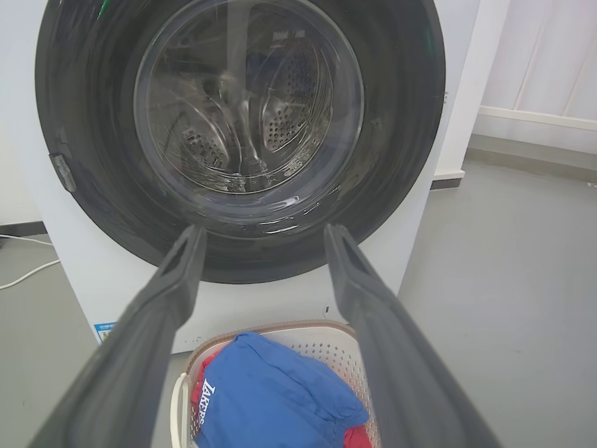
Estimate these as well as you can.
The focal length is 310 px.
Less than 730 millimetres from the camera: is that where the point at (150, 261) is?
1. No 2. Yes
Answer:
2. Yes
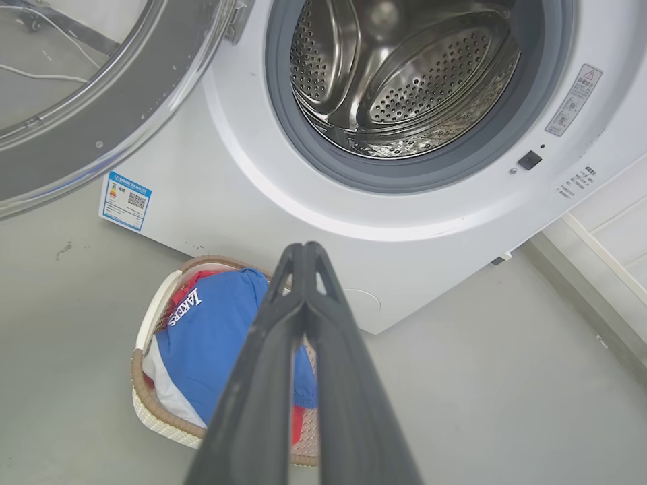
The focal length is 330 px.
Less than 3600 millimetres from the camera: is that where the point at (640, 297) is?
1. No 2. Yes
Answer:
2. Yes
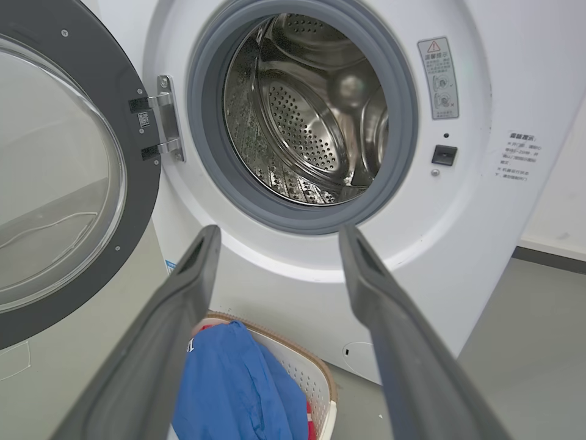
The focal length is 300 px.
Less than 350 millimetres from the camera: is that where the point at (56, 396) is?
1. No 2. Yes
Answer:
1. No
